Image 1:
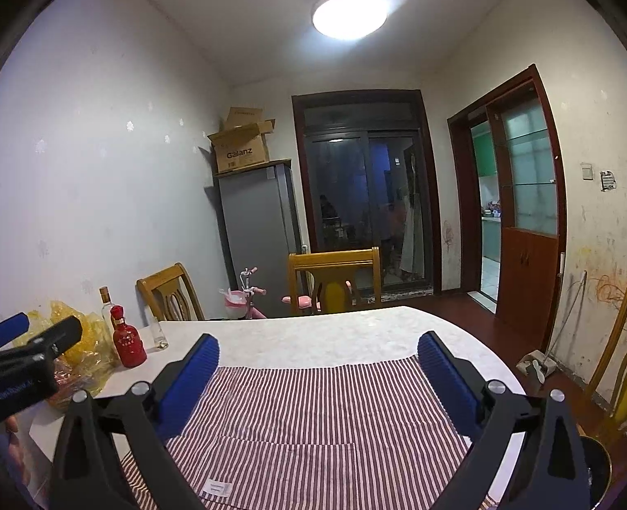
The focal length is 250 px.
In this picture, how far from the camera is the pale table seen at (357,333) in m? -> 0.71 meters or so.
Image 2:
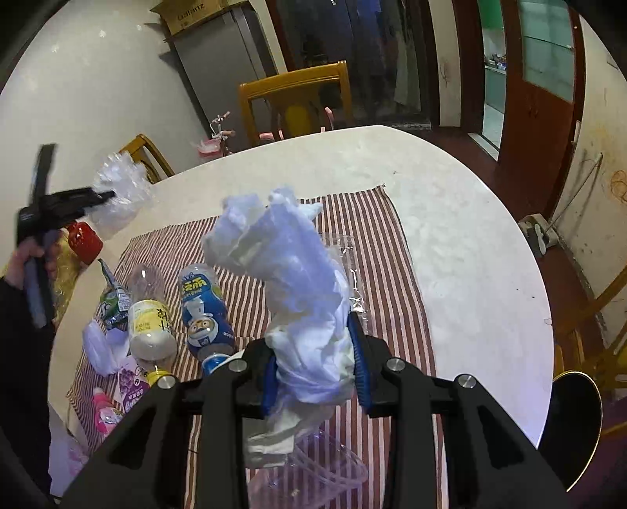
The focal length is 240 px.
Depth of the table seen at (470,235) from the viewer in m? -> Depth: 0.28 meters.
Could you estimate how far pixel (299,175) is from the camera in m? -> Estimated at 0.46 meters.
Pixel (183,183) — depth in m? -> About 0.61 meters from the camera.
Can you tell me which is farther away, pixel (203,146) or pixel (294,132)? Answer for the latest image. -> Pixel (203,146) is more distant.
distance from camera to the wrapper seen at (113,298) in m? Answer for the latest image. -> 0.27 meters or so.
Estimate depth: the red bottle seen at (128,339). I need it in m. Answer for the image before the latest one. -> I'd estimate 0.59 meters.
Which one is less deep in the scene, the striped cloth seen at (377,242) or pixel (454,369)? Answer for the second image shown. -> Should be pixel (454,369).
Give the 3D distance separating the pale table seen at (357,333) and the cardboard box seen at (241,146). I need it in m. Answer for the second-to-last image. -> About 1.81 meters apart.
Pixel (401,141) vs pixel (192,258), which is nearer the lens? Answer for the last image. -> Pixel (192,258) is closest.
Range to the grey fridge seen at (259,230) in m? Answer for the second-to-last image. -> 2.00 meters from the camera.
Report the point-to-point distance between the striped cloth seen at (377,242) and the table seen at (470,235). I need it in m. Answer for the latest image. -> Roughly 0.13 meters in a straight line.
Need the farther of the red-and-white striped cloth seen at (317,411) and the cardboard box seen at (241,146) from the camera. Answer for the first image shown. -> The cardboard box sits farther back.
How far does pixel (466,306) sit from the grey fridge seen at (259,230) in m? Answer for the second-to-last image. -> My estimate is 2.24 meters.
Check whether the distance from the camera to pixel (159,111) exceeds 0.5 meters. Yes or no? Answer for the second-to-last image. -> yes
